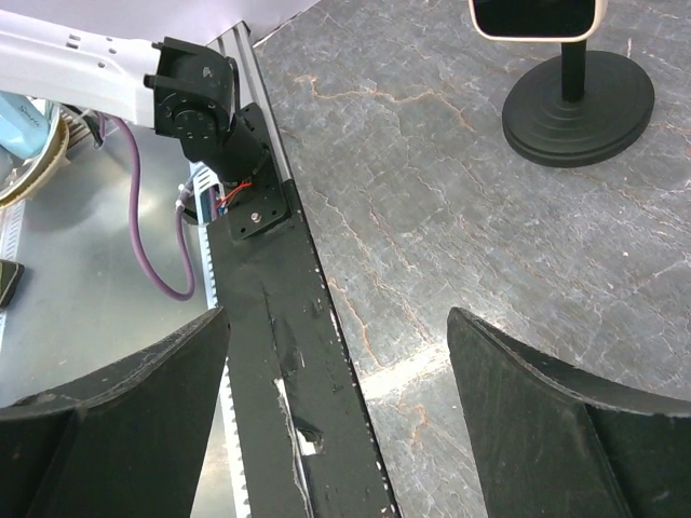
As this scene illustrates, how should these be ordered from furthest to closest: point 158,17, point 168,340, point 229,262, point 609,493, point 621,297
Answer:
point 158,17
point 229,262
point 621,297
point 168,340
point 609,493

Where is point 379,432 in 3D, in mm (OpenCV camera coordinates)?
(27, 129, 316)

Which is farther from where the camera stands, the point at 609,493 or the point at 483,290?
the point at 483,290

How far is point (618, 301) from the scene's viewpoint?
28.5 centimetres

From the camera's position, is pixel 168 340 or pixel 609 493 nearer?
pixel 609 493

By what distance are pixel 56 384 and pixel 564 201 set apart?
0.567 meters

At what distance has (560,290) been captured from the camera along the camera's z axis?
0.303 meters

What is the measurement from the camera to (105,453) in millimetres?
72

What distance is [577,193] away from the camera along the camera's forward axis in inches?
12.90

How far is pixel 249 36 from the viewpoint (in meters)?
0.659

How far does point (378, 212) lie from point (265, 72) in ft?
1.015

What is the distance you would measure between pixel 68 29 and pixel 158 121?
96 millimetres

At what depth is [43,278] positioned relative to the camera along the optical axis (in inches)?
23.37

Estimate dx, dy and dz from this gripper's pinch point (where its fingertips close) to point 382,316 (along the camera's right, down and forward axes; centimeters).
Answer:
(3.5, 2.7, 20.4)

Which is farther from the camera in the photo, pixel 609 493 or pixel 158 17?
pixel 158 17

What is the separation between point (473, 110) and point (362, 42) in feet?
0.646

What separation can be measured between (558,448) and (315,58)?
1.827 feet

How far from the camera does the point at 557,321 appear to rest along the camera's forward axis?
296mm

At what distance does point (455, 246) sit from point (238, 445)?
0.249m

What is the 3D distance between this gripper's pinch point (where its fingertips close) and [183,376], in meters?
0.058

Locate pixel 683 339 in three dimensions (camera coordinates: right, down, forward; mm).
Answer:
(213, 50, 261)

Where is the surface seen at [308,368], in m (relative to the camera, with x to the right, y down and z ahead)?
(-0.030, 0.093, 0.361)

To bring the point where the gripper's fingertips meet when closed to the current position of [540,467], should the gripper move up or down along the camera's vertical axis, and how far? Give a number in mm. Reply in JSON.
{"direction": "down", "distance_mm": 20}

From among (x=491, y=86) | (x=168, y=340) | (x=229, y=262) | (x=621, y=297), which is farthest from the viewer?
(x=229, y=262)

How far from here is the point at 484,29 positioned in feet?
0.892

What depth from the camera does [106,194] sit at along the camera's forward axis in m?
0.617

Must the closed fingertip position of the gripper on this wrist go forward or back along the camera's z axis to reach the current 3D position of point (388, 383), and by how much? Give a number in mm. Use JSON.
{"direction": "forward", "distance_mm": 180}
